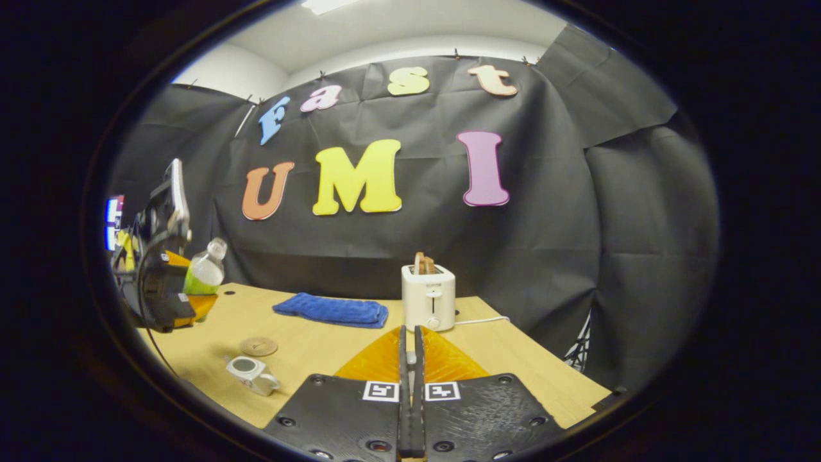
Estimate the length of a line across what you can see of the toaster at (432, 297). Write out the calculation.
Actual size ≈ 12.3 cm
Opposite edges: (402, 297), (454, 297)
Apparent size = 454 - 402 = 52 px
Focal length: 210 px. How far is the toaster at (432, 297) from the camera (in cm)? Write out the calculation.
Distance from the camera = focal length · actual size / apparent size = 210 · 12.3 / 52 = 49.7 cm
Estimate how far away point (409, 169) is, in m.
0.70
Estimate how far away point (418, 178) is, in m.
0.69
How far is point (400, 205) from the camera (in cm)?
69.6
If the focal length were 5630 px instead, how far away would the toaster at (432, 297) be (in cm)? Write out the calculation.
Distance from the camera = focal length · actual size / apparent size = 5630 · 12.3 / 52 = 1331.7 cm
